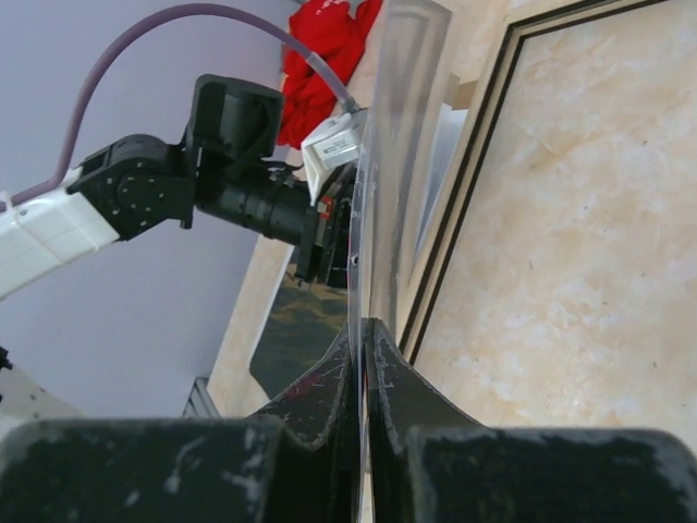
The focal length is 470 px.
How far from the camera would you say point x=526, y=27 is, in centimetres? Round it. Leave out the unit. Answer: 42
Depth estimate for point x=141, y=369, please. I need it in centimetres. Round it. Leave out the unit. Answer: 86
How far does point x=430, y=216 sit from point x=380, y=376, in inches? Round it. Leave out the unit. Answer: 14
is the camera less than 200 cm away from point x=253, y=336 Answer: Yes.
